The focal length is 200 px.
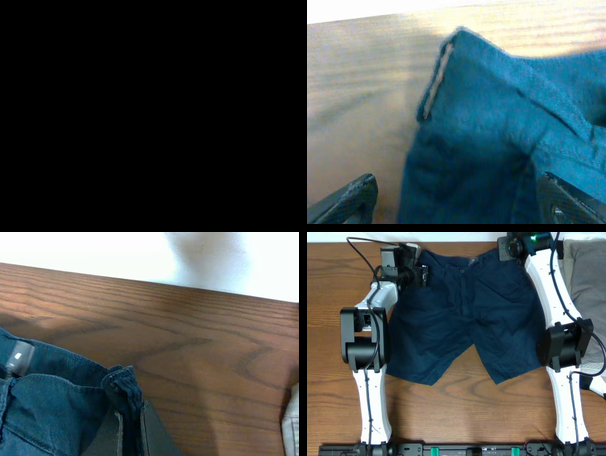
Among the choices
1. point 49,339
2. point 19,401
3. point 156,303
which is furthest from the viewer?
point 156,303

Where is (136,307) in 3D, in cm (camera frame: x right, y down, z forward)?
(-1.7, -4.6, 25.3)

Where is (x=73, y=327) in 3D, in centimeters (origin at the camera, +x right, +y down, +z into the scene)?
(-9.3, -2.1, 23.9)

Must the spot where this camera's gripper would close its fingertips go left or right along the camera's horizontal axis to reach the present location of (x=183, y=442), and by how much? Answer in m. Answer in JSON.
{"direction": "right", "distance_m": 0.046}

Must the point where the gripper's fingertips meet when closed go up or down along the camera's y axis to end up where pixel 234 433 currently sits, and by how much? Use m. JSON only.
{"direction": "down", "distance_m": 0.068}

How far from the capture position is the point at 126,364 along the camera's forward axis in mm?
238

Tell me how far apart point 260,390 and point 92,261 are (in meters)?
0.249

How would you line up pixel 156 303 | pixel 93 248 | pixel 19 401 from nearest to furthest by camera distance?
pixel 19 401 < pixel 93 248 < pixel 156 303

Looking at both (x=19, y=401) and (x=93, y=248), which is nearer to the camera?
(x=19, y=401)

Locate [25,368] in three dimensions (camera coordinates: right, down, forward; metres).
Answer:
(-0.133, 0.026, 0.204)

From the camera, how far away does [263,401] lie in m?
0.249

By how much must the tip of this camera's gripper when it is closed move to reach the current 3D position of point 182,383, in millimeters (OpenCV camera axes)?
(47, 11, 148)

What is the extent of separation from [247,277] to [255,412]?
0.511ft

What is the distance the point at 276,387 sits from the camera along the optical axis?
0.255m

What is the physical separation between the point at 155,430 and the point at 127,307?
200 millimetres

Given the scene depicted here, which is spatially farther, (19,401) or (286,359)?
(286,359)

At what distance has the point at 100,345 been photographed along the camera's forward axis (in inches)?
9.39

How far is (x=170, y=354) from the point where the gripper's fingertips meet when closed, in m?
0.157

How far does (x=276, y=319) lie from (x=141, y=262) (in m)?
0.188

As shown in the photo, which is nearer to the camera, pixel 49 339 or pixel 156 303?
pixel 49 339

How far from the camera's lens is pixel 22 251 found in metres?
0.222

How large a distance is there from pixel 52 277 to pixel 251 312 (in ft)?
0.850

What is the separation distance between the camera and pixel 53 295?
24.3 centimetres

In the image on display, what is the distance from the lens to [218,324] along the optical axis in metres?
0.262

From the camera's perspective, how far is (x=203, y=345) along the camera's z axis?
0.833 ft

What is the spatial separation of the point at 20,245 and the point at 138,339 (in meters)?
0.174

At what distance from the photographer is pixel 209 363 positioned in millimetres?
251
